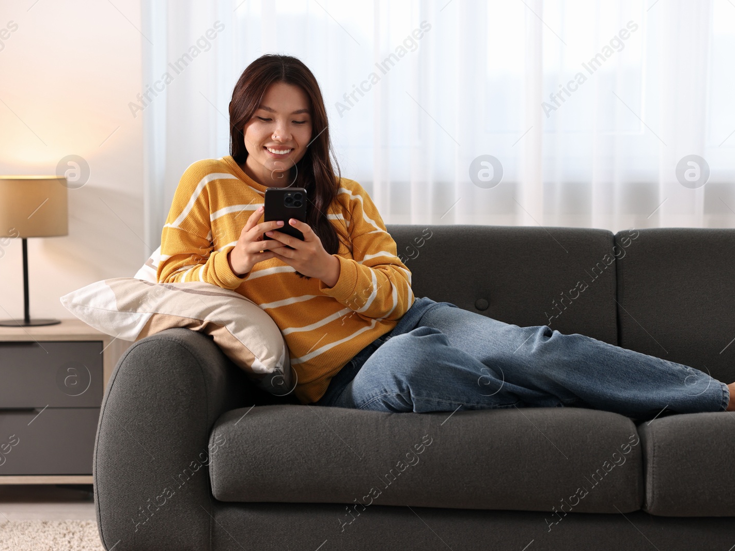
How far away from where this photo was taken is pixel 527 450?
119cm

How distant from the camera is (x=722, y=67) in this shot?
2.21 metres

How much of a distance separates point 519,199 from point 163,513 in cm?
152

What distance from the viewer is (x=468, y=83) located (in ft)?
7.41

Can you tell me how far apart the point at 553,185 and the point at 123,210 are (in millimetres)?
1442

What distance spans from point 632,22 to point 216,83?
1.38 meters

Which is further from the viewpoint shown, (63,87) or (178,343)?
(63,87)

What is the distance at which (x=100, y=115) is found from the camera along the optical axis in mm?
2293

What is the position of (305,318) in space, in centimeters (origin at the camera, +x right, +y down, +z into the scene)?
(-13, 9, 145)

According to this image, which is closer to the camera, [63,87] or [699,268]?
[699,268]

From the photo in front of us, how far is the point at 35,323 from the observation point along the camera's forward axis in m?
2.10

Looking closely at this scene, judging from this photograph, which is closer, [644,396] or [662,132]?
[644,396]

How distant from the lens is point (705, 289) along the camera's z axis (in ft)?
5.66

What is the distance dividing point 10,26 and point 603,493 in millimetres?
2278

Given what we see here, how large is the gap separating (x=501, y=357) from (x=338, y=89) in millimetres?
1279

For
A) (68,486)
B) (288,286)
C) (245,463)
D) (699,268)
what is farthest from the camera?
(68,486)

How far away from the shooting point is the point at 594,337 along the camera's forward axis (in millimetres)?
1765

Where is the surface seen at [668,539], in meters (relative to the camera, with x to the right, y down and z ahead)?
(0.53, 0.47, 1.20)

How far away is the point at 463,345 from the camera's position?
4.71 feet

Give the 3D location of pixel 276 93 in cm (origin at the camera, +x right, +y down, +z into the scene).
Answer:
(-20, -39, 146)

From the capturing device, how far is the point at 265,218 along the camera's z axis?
1293mm

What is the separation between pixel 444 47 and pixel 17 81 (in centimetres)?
142

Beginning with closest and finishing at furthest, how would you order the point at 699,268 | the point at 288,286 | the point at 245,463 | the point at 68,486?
the point at 245,463 → the point at 288,286 → the point at 699,268 → the point at 68,486
